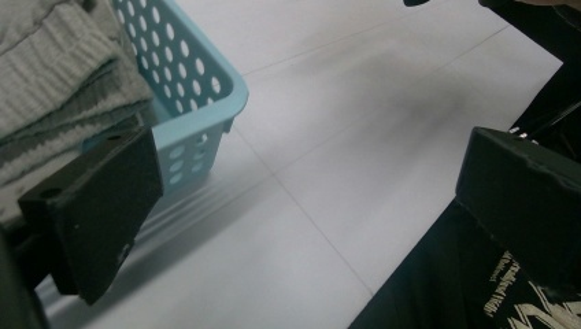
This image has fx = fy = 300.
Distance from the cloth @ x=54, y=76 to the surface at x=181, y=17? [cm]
About 7 cm.
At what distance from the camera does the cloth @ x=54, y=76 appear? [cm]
About 16 cm.
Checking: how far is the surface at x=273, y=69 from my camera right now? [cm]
About 28 cm.
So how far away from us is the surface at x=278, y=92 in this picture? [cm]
About 27 cm.
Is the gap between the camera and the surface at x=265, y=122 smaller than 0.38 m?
Yes.
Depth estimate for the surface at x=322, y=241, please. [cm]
About 21 cm.
